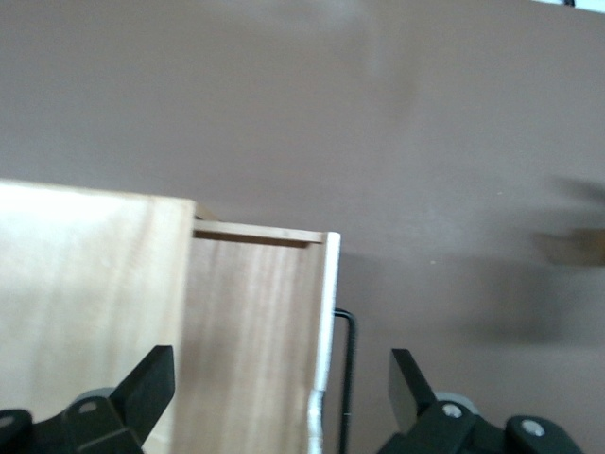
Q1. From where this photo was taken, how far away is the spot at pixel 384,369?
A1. Approximately 51.8cm.

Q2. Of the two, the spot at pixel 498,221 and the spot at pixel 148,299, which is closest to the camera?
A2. The spot at pixel 148,299, by the look of it.

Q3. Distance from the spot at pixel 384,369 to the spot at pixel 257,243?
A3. Estimated: 27.9cm.

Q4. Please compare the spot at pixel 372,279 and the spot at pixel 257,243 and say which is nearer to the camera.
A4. It looks like the spot at pixel 257,243 is nearer.

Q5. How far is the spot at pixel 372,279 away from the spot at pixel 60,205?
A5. Somewhere around 38.6cm.

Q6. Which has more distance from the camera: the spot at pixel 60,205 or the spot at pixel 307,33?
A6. Looks like the spot at pixel 307,33.

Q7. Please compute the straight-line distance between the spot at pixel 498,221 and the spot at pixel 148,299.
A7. About 49.9cm, straight-line.

